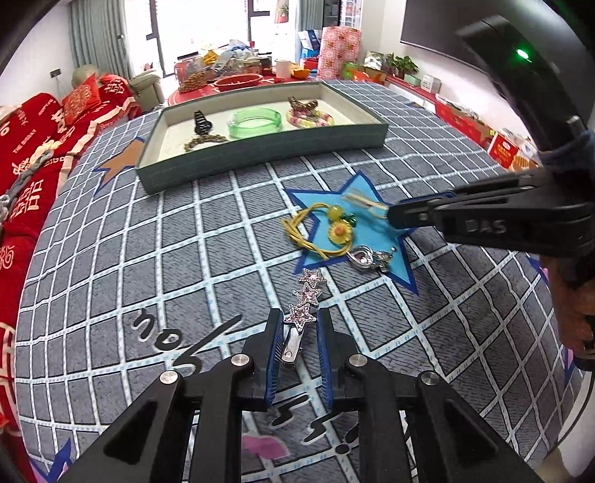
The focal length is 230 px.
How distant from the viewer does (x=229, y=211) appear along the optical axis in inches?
7.67

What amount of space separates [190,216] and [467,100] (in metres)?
2.25

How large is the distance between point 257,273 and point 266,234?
0.04 meters

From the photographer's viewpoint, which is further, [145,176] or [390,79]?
[390,79]

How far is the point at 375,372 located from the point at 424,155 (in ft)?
0.99

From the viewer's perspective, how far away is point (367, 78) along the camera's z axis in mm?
1827

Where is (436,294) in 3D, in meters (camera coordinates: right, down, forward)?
(0.102, 0.038, 0.148)

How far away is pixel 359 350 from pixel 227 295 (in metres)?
0.09

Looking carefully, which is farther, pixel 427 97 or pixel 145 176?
pixel 427 97

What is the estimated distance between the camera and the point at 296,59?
2640 millimetres

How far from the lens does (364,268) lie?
0.531 feet

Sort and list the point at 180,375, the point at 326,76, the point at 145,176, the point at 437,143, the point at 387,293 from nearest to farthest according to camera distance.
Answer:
1. the point at 180,375
2. the point at 387,293
3. the point at 145,176
4. the point at 437,143
5. the point at 326,76

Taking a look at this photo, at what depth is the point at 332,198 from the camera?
20.7cm

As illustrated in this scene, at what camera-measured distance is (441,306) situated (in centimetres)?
14.2

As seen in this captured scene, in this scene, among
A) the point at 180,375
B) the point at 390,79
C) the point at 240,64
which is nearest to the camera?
the point at 180,375

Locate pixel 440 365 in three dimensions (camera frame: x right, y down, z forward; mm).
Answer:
(93, 79, 116)

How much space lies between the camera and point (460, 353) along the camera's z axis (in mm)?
119

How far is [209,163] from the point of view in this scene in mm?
216

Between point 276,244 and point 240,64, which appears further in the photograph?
point 240,64

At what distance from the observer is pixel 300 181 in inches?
8.69

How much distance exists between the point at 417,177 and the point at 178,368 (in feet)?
0.93

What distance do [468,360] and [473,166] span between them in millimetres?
298

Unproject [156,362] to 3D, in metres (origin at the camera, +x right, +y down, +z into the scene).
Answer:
(-0.091, 0.076, 0.115)
